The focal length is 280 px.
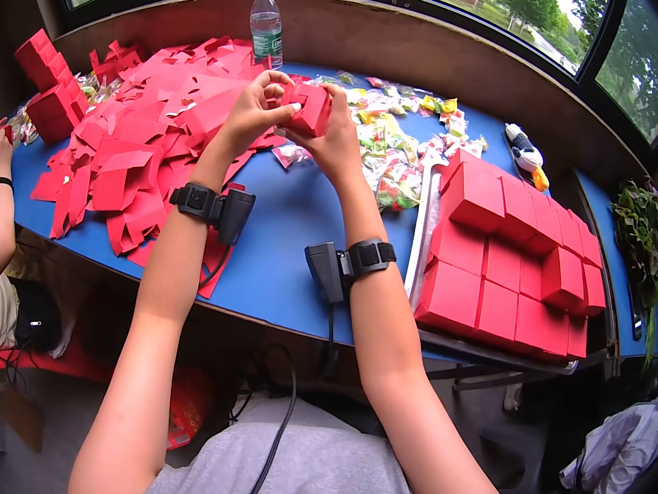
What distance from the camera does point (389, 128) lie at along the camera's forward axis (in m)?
0.491

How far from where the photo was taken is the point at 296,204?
39.7 cm

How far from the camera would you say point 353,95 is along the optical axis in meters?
0.506

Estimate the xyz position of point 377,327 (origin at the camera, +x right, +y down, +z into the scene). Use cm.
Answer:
(5.2, 8.3, 28.2)

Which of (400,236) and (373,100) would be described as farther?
(373,100)

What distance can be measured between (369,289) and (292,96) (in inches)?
10.13

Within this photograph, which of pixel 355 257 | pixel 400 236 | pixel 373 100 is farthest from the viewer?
pixel 373 100

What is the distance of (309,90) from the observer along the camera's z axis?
1.059ft

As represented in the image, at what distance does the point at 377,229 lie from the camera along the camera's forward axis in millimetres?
312

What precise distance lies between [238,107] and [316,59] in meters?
0.445

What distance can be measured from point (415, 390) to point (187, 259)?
28.7cm

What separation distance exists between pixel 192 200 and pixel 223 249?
7.5 centimetres

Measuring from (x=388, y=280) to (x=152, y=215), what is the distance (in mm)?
328

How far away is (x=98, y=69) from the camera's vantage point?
1.450ft

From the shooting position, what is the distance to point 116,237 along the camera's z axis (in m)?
0.321

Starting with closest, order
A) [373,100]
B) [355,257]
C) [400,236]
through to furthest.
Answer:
[355,257] → [400,236] → [373,100]

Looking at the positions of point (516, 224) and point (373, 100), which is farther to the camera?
point (373, 100)

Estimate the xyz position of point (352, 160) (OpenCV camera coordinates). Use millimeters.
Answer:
(30, -104, 326)

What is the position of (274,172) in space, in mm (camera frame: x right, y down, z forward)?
(-83, -116, 418)

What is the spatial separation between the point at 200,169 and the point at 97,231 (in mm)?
227

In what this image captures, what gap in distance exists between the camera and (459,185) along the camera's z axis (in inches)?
13.31

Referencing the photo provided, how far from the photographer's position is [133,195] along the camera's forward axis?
334 mm

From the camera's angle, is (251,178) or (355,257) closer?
(355,257)
